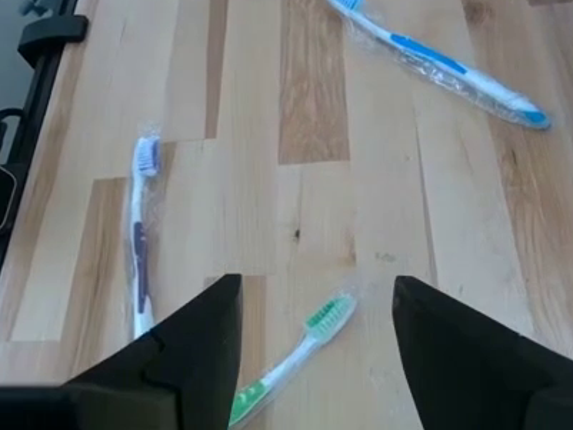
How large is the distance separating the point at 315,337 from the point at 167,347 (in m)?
0.185

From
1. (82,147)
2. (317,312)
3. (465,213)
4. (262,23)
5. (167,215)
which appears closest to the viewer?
(317,312)

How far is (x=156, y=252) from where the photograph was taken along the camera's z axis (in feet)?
0.948

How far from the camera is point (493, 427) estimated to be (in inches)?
2.58

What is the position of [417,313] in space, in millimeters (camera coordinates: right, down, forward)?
(25, 19, 89)

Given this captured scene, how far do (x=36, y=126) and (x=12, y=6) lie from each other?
1.739m

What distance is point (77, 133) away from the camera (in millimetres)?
341

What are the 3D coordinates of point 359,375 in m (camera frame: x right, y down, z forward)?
(0.038, 0.083, 0.241)

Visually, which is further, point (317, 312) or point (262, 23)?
point (262, 23)

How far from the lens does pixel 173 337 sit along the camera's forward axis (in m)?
0.073

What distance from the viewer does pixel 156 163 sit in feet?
1.010

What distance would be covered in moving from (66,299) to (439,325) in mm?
263

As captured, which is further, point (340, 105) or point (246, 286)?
point (340, 105)

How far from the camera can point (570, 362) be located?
0.066 meters

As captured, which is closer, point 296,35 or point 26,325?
point 26,325

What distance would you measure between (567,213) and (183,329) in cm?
25.4

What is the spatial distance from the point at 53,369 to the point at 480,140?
0.291 meters

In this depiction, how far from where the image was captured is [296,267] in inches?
10.66

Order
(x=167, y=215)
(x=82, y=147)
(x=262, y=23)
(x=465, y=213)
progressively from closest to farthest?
(x=465, y=213) → (x=167, y=215) → (x=82, y=147) → (x=262, y=23)

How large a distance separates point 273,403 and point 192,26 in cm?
29.1

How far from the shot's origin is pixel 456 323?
0.078 meters

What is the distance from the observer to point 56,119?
350mm

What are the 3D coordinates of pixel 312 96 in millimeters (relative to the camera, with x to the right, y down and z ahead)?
(18, -83, 323)
